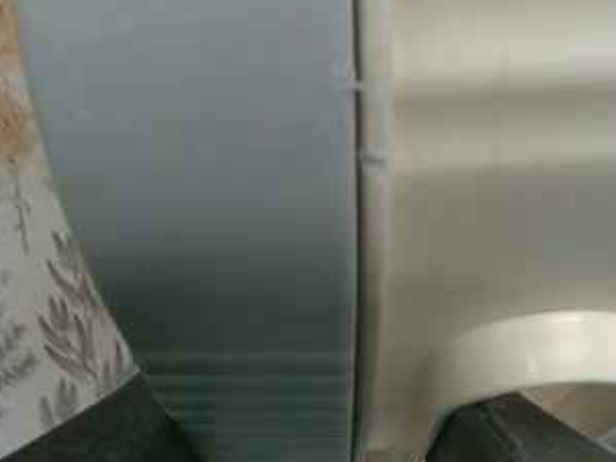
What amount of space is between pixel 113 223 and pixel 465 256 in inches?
1.61

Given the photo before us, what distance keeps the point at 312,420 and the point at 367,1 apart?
6.3 centimetres

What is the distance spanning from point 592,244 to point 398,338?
0.029 meters

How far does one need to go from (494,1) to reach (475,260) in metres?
0.034

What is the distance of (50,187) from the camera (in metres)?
0.268

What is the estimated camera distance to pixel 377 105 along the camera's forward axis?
0.235ft

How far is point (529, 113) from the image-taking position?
0.076 m

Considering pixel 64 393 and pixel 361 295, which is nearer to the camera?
pixel 361 295

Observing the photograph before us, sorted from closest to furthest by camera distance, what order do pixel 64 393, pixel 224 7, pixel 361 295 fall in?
pixel 224 7, pixel 361 295, pixel 64 393

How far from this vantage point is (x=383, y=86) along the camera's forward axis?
0.233 ft

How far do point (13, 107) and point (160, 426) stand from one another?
202 millimetres

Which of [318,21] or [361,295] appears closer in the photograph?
[318,21]

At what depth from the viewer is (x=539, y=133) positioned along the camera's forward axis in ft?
0.254

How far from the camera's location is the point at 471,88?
2.90 inches

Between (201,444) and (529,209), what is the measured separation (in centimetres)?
4.5

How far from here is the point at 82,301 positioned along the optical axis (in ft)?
0.856

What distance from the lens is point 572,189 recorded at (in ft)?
0.274

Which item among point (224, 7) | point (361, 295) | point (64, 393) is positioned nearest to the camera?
point (224, 7)

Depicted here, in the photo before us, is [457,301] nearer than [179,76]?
No

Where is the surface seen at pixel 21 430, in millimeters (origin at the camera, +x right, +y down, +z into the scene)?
(-85, 59, 237)

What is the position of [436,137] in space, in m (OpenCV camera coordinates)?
(0.012, -0.009, 0.076)

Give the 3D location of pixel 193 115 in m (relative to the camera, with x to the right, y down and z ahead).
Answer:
(-0.010, -0.010, 0.068)

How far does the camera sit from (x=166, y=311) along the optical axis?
0.084 m
